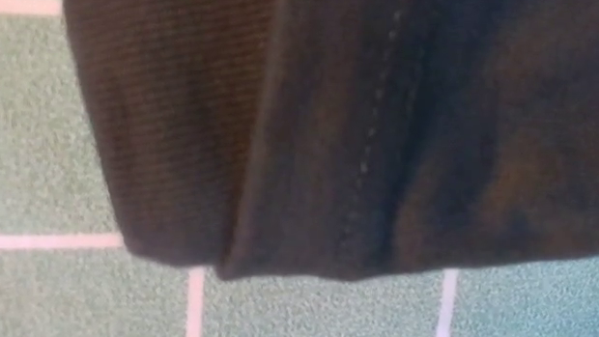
The spot at pixel 68,116 is how far from the spot at pixel 151,295?
[A] 13.8 cm
[B] 3.6 cm
[C] 8.8 cm
[D] 5.6 cm
=> B
What's the depth to the spot at pixel 35,322?
[A] 2.3 cm
[B] 4.4 cm
[C] 15.8 cm
[D] 8.3 cm
=> C
Depth of the spot at pixel 532,271 from the viewer?
[A] 31.7 cm
[B] 16.9 cm
[C] 59.3 cm
=> B
How much is the distance from the spot at pixel 35,322 to the spot at pixel 17,286 (centimetres)?
=> 0.8 cm
Find the distance between the spot at pixel 399,289 and the camera.
[A] 16.6 cm
[B] 9.1 cm
=> A
Does the spot at pixel 18,200 sit beyond the 20 cm mark from the camera?
[A] Yes
[B] No
=> B
So how far away from us is the spot at pixel 17,286 in this picture?
[A] 1.5 cm
[B] 15.5 cm
[C] 7.2 cm
[D] 3.3 cm
=> B
So how far away from us is the spot at pixel 151,295 in this picture?
[A] 22.5 cm
[B] 15.9 cm
=> B
